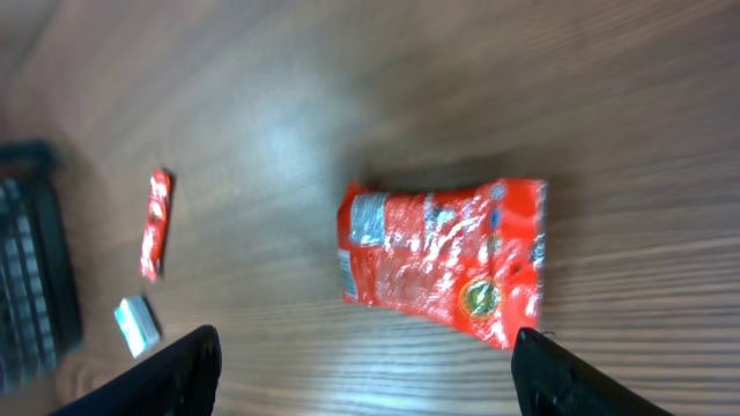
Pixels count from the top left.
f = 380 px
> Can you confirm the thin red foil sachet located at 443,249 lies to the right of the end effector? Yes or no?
yes
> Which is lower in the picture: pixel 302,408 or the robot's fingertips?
pixel 302,408
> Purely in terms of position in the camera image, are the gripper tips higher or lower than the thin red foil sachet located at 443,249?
lower
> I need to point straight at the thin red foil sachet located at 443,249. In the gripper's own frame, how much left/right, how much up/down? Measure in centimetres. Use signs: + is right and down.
[5.1, 5.9]
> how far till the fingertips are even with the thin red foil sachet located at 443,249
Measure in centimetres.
14.7
